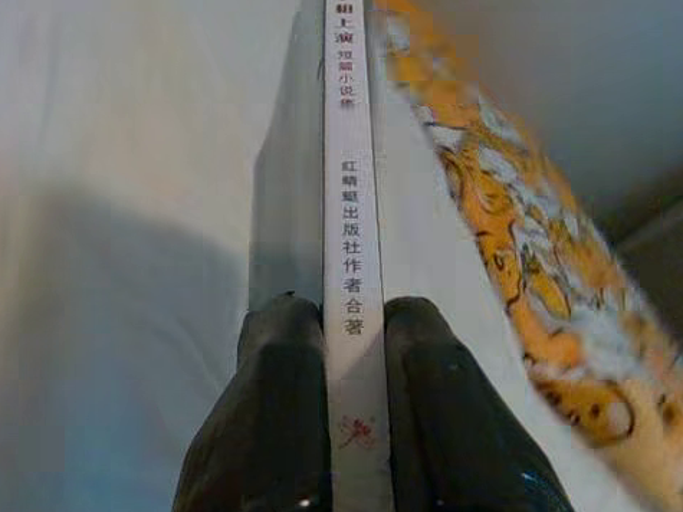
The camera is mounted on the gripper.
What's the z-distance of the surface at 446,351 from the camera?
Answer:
Maybe 76 mm.
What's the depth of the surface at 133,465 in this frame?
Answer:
232 mm from the camera.
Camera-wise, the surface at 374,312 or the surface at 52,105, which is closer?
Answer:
The surface at 374,312 is closer.
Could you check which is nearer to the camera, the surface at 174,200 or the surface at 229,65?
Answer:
The surface at 174,200 is the nearer one.
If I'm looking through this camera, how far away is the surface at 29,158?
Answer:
Somewhere near 283 mm.
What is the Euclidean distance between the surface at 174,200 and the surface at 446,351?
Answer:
Straight line: 296 mm.
